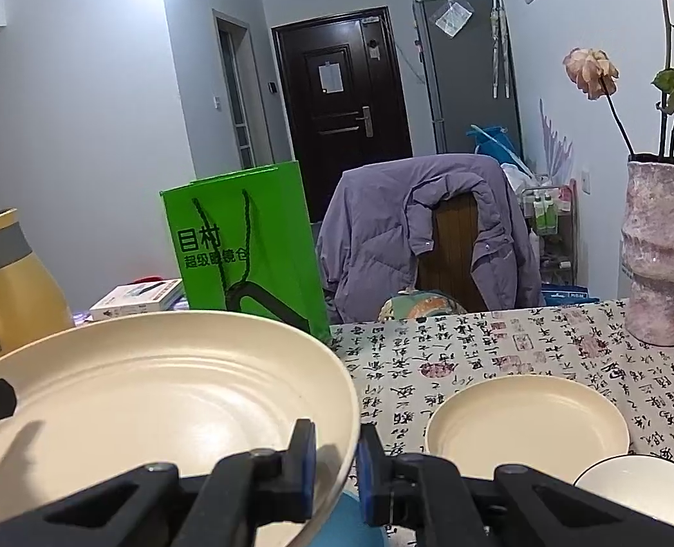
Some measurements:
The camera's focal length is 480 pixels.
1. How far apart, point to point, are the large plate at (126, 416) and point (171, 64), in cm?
Approximately 292.4 centimetres.
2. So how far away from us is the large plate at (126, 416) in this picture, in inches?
Somewhere near 7.5 inches.
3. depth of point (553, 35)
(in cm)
It's 181.7 centimetres away.
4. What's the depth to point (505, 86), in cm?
Close to 282.0 centimetres.
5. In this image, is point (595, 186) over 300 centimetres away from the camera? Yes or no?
no
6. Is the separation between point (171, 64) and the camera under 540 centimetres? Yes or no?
yes
